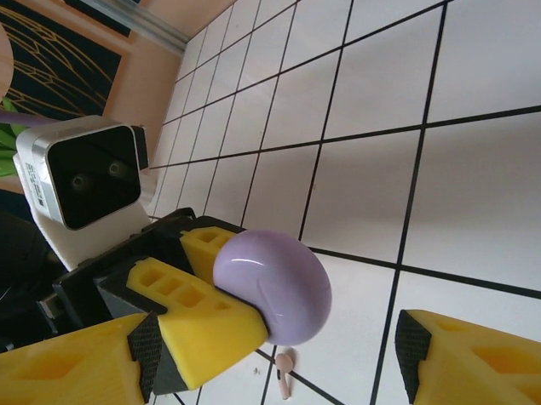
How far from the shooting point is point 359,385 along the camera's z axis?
0.219 metres

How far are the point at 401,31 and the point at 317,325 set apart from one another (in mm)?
259

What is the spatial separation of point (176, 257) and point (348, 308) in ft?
0.444

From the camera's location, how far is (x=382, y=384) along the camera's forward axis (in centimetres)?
20.8

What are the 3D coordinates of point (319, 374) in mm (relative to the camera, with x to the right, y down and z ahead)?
(37, 127, 246)

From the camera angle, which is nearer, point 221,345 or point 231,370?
point 221,345

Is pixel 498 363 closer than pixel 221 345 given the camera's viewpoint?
Yes

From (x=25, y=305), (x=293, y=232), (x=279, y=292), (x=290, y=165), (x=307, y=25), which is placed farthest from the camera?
(x=307, y=25)

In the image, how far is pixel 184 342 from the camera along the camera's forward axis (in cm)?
12.0

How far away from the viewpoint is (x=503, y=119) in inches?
7.73

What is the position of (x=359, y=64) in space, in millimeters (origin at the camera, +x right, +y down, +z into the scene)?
(81, -125, 304)

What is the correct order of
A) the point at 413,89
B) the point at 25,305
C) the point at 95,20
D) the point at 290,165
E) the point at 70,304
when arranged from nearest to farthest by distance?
the point at 70,304
the point at 25,305
the point at 413,89
the point at 290,165
the point at 95,20

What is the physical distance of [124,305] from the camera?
0.422 ft

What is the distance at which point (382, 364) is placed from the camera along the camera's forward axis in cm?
21.2

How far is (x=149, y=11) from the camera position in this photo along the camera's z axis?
75.2cm

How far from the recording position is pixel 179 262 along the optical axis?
17.4cm

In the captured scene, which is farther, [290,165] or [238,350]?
[290,165]

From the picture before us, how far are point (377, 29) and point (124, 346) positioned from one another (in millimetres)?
318

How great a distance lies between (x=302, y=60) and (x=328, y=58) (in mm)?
45

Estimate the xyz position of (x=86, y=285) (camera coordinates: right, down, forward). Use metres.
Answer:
(-0.081, 0.037, 0.147)

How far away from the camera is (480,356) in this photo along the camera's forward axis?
0.221 ft

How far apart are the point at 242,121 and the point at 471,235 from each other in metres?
0.324

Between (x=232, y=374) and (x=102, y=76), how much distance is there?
0.687 m
